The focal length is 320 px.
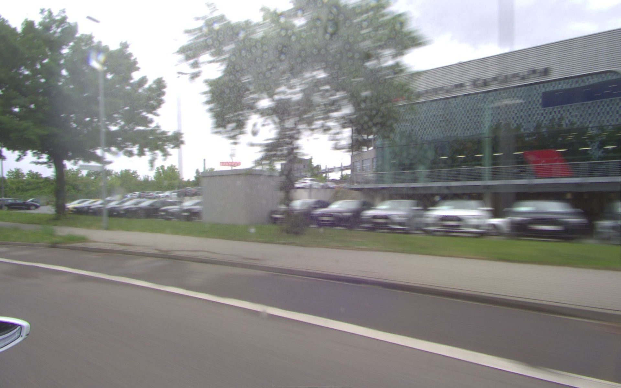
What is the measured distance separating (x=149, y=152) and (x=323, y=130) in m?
16.6

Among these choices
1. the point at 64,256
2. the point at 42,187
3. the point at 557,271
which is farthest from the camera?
the point at 42,187

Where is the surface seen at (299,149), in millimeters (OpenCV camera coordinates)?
(-424, -1876, 12257)

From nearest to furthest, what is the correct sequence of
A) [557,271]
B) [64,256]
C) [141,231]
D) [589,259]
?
1. [557,271]
2. [589,259]
3. [64,256]
4. [141,231]

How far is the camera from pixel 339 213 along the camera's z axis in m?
13.5

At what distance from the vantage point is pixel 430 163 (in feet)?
249

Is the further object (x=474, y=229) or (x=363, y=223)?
(x=363, y=223)

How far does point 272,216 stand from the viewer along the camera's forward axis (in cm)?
1525

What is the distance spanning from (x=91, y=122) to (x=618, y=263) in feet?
102

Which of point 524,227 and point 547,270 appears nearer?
point 547,270

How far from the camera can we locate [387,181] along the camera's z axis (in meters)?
26.7

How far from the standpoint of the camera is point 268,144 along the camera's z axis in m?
11.5

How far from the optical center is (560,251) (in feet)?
23.6

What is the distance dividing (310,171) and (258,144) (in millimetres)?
36084

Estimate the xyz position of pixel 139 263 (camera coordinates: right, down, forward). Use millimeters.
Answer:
(-4294, 1538, 7963)

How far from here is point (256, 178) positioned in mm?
16147

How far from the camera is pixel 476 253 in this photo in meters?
7.38

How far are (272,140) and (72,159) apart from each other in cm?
1679

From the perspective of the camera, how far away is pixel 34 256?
9.17 meters

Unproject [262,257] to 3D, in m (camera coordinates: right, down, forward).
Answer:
(-1.24, 1.40, 8.04)

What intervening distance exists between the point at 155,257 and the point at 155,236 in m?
3.96

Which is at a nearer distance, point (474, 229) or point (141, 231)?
point (474, 229)

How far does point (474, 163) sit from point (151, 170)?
117ft
